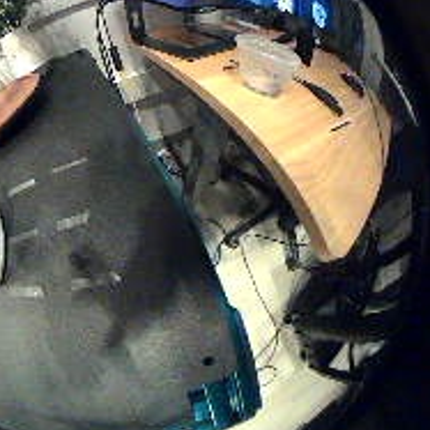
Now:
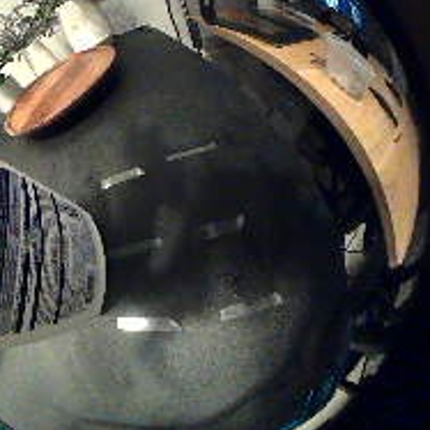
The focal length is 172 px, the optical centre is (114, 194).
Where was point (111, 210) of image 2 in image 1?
[14, 210]
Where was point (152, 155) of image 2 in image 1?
[45, 168]
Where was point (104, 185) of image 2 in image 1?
[12, 191]
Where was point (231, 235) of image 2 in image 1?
[80, 226]
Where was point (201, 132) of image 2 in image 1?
[80, 149]
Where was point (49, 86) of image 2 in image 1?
out of view
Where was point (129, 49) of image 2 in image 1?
[59, 74]
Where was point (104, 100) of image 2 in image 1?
[27, 123]
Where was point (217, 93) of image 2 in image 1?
[105, 114]
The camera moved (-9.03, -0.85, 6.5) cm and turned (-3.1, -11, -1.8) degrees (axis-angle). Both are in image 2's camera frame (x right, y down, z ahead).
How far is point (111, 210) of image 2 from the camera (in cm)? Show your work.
Same point in image 1: (14, 210)
Lens distortion: too large to triangulate
Depth by eye ≈ 16.8 cm
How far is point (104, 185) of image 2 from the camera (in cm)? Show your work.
Same point in image 1: (12, 191)
Lens distortion: too large to triangulate
Depth by eye ≈ 18.4 cm
